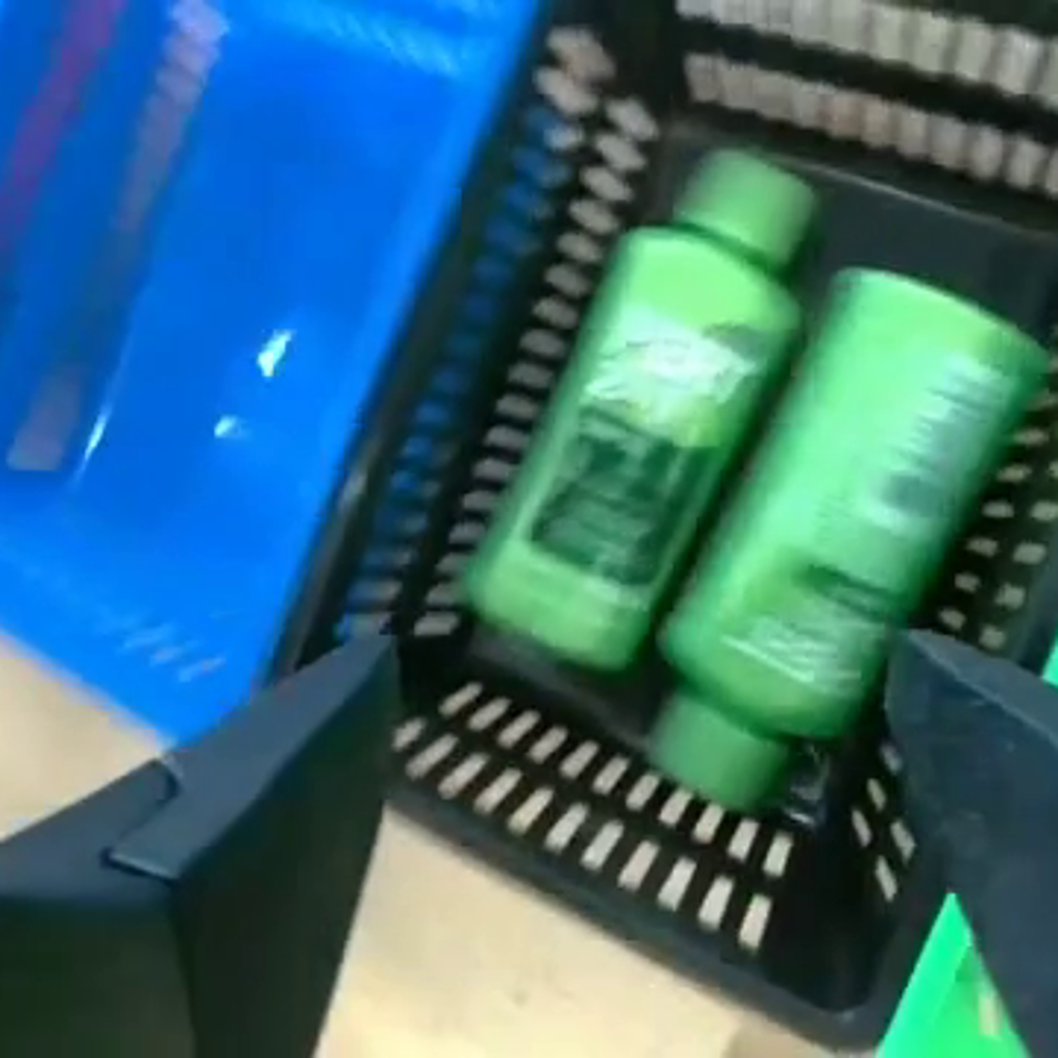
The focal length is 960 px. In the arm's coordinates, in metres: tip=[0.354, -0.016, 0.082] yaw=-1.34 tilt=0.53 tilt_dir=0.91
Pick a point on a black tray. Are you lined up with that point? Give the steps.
Black tray: pixel (930, 86)
Spot straight below the gripper: (757, 653)
Gap right in the image ≈ 0.029 m
Gap up in the image ≈ 0.095 m
Image right, in the arm's axes = (cos(yaw), sin(yaw)) = (cos(-1.34), sin(-1.34)) = (0.229, -0.973)
Image up, in the arm's axes = (-sin(yaw), cos(yaw)) = (0.973, 0.229)
Move = gap right · image right + gap up · image up = 0.029 · (0.229, -0.973) + 0.095 · (0.973, 0.229) = (0.099, -0.006) m
New position = tip + move = (0.354, -0.016) + (0.099, -0.006) = (0.453, -0.022) m
Distance to move = √(0.099² + (-0.006)²) = 0.099 m
Lined up (within 0.02 m)? 0.099 ≥ 0.02, so no
